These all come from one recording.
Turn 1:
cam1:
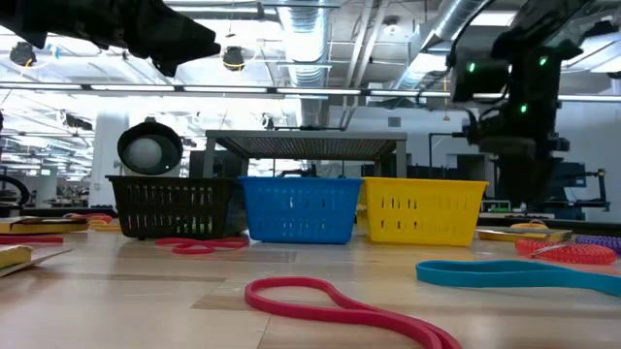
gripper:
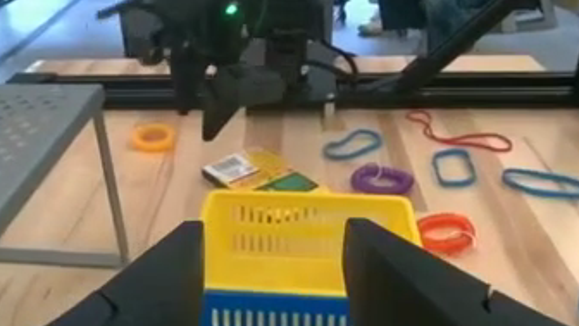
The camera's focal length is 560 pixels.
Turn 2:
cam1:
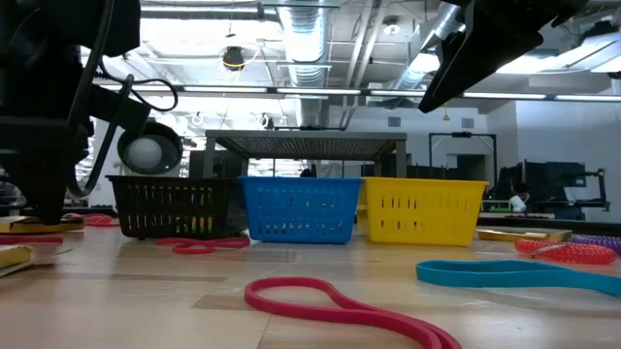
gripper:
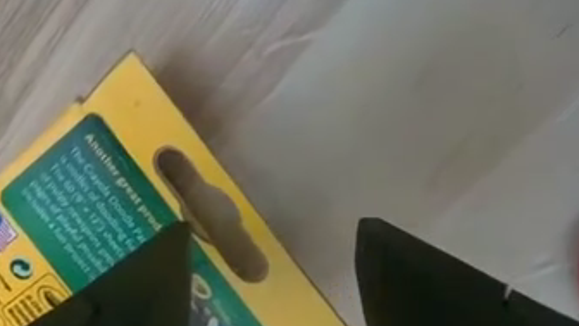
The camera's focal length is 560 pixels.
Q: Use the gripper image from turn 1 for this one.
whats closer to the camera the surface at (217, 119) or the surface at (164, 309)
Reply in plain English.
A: In the comparison between the surface at (217, 119) and the surface at (164, 309), the closer to the camera is the surface at (164, 309).
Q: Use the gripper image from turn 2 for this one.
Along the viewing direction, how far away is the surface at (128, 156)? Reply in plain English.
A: The camera is separated from the surface at (128, 156) by 0.109 m.
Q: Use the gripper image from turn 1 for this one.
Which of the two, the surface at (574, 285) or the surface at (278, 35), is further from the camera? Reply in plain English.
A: Comparing the surface at (574, 285) with the surface at (278, 35), the object at greater depth is the surface at (278, 35).
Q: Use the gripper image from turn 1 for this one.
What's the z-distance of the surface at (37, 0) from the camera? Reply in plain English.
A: The surface at (37, 0) lies at roughly 4.215 m from the camera.
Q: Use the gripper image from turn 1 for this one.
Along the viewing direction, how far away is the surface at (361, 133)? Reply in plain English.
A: In camera coordinates, the surface at (361, 133) has a depth of 0.642 m.
